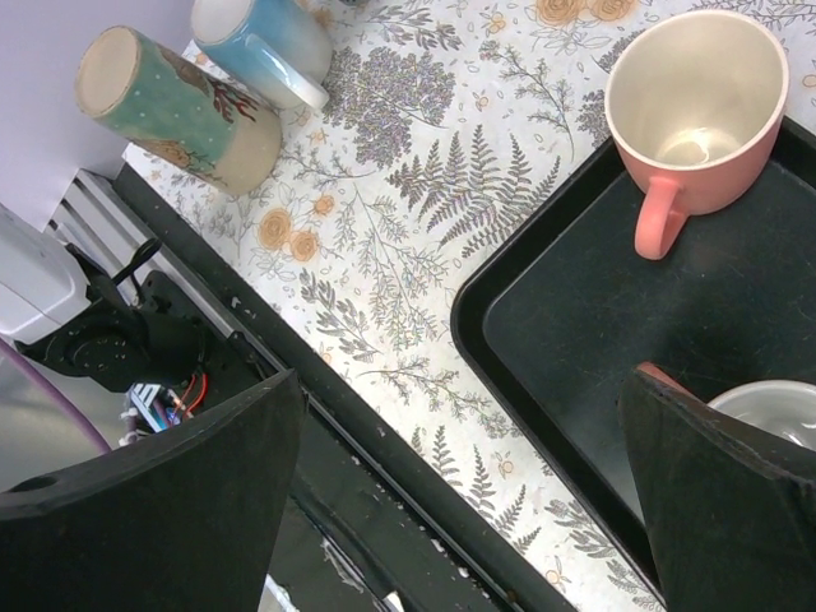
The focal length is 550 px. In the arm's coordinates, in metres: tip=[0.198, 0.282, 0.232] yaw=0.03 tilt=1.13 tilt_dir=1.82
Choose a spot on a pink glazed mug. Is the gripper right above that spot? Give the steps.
Pink glazed mug: at (695, 94)
Spot straight below the gripper: (615, 406)
Gap right in the image ~ 0.065 m
Gap up in the image ~ 0.172 m
Image right, in the arm's axes = (cos(yaw), sin(yaw)) = (cos(0.03), sin(0.03)) = (1.000, 0.030)
Image up, in the arm's axes = (-sin(yaw), cos(yaw)) = (-0.030, 1.000)
Move = gap right * image right + gap up * image up = 0.065 * (1.000, 0.030) + 0.172 * (-0.030, 1.000) = (0.060, 0.174) m
New position = tip + move = (0.198, 0.282) + (0.060, 0.174) = (0.258, 0.456) m
Length of the move = sqrt(0.060**2 + 0.174**2) = 0.184 m
Lined up (within 0.02 m)? 0.184 >= 0.02, so no
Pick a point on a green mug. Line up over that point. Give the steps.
Green mug: at (148, 94)
Spot straight below the gripper: (615, 406)
Gap right in the image ~ -0.299 m
Gap up in the image ~ 0.228 m
Image right, in the arm's axes = (cos(yaw), sin(yaw)) = (cos(0.03), sin(0.03)) = (1.000, 0.030)
Image up, in the arm's axes = (-sin(yaw), cos(yaw)) = (-0.030, 1.000)
Move = gap right * image right + gap up * image up = -0.299 * (1.000, 0.030) + 0.228 * (-0.030, 1.000) = (-0.306, 0.219) m
New position = tip + move = (0.198, 0.282) + (-0.306, 0.219) = (-0.108, 0.501) m
Length of the move = sqrt((-0.306)**2 + 0.219**2) = 0.376 m
Lined up before moving (within 0.02 m)? 0.376 >= 0.02, so no
